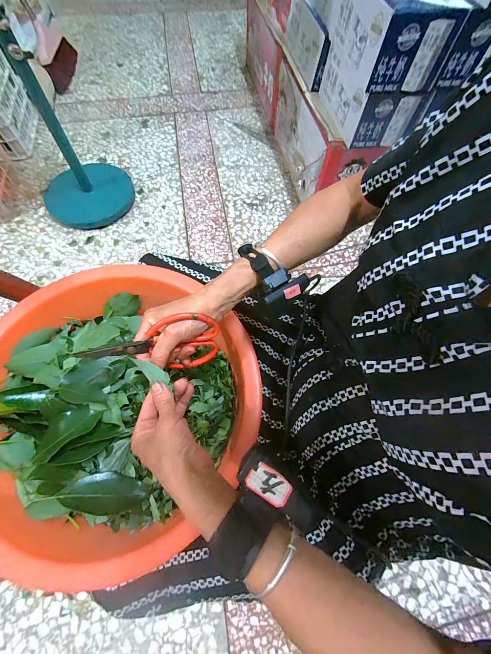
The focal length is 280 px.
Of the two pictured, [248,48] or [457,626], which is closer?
[457,626]

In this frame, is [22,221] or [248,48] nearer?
[22,221]

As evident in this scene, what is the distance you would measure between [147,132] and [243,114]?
469 mm

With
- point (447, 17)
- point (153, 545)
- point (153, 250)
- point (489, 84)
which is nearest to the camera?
point (489, 84)

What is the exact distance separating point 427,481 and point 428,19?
2.869ft

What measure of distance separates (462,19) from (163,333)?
889 mm

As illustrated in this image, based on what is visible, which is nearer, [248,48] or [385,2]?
[385,2]

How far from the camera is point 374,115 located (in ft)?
2.404

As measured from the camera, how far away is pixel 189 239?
104.4 centimetres

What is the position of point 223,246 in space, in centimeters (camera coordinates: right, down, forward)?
(-8.1, -29.6, 103.7)

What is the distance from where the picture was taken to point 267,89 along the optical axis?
1.306 meters

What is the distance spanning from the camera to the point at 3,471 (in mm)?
362

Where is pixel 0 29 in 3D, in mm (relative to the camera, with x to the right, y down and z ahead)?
(-576, -700, 667)

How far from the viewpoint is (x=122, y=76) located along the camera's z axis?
4.900 feet

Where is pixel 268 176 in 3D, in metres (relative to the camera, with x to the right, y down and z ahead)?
(0.096, -0.637, 1.196)

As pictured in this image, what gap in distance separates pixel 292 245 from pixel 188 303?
0.143 m

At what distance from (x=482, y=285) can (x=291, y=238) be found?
212mm

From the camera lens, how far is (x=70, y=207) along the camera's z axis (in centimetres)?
105.9

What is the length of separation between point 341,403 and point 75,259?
1030 millimetres

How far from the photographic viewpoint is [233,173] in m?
1.191

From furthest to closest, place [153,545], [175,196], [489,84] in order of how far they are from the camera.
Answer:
1. [175,196]
2. [153,545]
3. [489,84]

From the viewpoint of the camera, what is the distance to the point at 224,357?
1.497ft

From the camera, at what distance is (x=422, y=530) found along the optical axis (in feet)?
0.919
